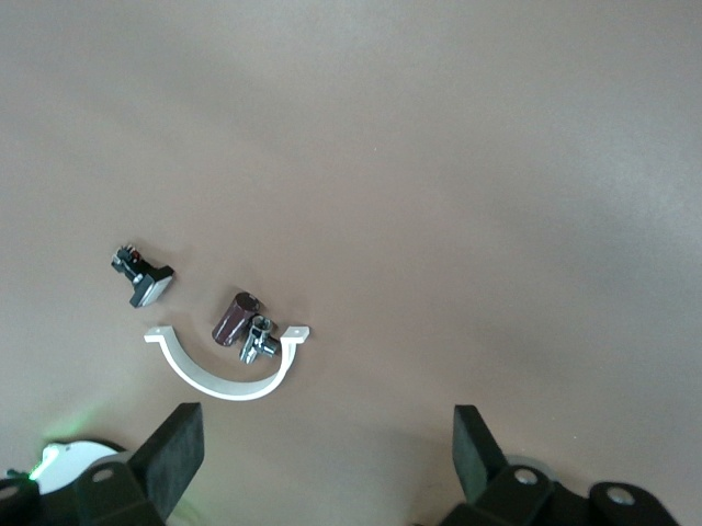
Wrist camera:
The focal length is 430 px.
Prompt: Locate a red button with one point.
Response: I don't see a red button.

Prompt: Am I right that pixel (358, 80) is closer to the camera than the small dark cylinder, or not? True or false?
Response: true

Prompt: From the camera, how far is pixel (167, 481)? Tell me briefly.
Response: Around 4.9 inches.

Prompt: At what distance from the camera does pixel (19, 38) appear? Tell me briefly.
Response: Its depth is about 15.8 inches.

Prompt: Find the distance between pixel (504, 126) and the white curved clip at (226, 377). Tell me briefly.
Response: Around 16.5 inches.

